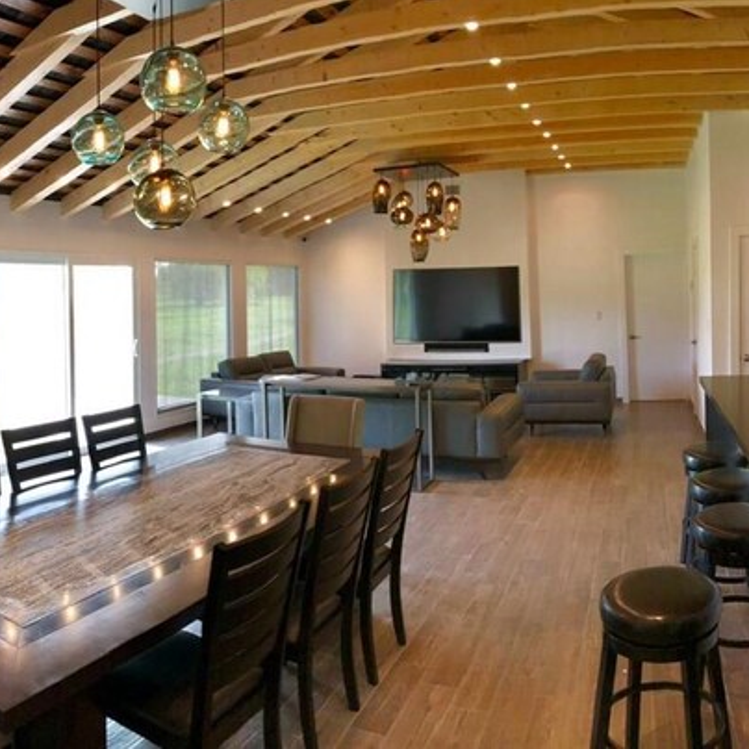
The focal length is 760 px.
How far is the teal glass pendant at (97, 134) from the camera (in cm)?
335.7
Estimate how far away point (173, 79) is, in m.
2.98
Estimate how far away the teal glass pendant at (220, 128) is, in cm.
335.5
